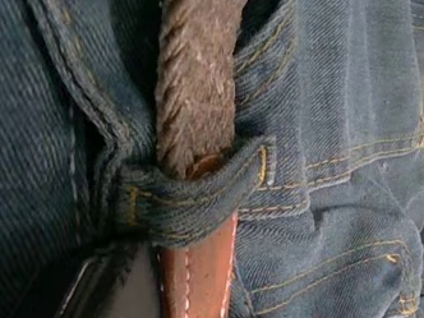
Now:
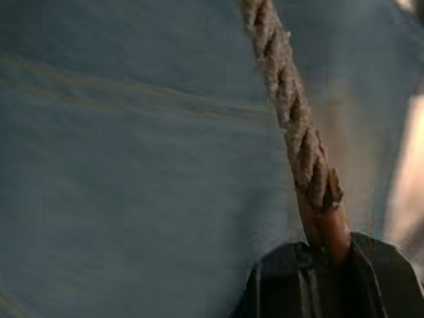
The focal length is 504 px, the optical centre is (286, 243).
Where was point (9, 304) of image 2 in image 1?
out of view
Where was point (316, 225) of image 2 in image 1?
moved
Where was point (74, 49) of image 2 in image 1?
out of view
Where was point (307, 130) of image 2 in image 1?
moved
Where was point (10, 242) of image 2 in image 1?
out of view
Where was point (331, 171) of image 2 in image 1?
moved
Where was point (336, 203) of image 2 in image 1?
moved
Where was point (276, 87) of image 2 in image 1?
moved
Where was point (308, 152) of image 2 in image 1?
moved
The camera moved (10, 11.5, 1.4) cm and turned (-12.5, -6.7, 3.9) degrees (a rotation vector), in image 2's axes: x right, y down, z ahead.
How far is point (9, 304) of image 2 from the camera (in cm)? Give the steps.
Match in image 1: out of view, so can't triangulate
Depth by eye ≈ 18.2 cm
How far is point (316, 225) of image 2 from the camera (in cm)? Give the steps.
Match in image 1: it moved, so can't triangulate
Depth by eye ≈ 8.3 cm
